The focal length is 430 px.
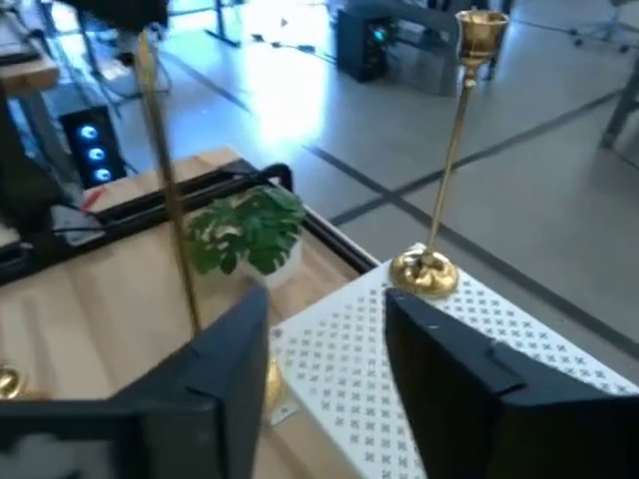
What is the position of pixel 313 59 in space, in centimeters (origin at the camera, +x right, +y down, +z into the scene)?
(-6.0, -171.8, 412.6)

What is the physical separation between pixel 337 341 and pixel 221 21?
5.13 metres

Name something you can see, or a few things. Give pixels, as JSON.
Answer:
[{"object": "stem", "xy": [171, 200]}]

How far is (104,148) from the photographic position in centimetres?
211.9

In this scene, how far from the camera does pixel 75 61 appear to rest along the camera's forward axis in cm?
316.3

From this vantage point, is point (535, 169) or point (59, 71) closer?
point (59, 71)

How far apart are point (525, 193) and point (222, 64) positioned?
295.7 centimetres

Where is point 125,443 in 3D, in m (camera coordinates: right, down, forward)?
(-0.015, 0.016, 0.034)

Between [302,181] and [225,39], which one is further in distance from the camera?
[225,39]

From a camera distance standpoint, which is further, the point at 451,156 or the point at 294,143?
the point at 294,143

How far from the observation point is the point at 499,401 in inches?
2.44

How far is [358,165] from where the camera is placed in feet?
8.53

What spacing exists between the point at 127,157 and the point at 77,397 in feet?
8.19

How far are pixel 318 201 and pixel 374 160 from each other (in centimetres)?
55.8

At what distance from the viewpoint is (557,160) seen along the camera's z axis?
2617 millimetres

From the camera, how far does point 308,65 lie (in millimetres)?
3964

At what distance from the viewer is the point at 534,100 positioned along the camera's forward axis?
3275mm

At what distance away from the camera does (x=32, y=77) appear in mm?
1359
